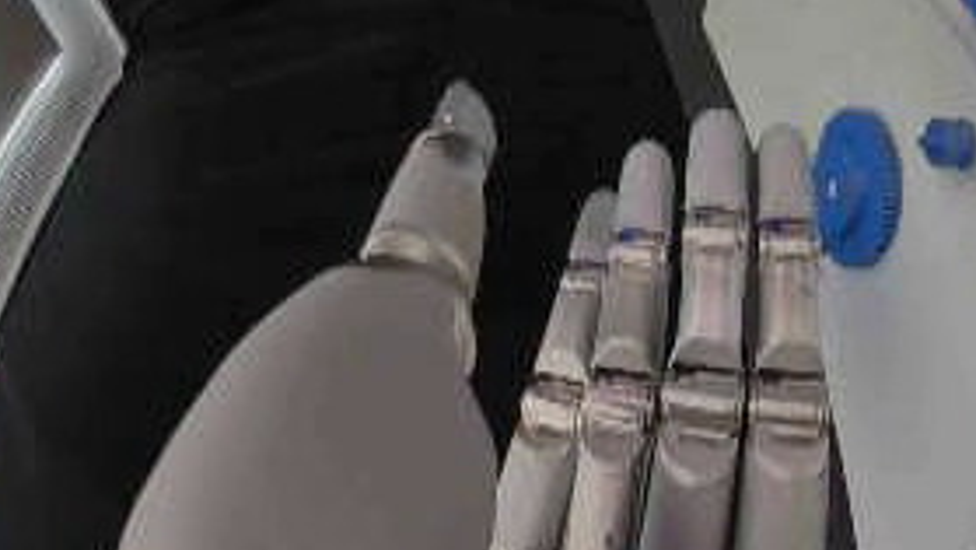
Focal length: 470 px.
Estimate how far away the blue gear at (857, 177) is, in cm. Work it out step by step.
Physical size ≈ 5.8 cm
Endpoints: (857, 110), (857, 267)
Size in pixels = 267 - 110 = 157 px
Distance from the camera = focal length · physical size / size in pixels = 470 · 5.8 / 157 = 17.4 cm
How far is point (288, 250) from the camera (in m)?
0.970
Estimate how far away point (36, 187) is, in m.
1.247
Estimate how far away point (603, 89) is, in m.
0.974
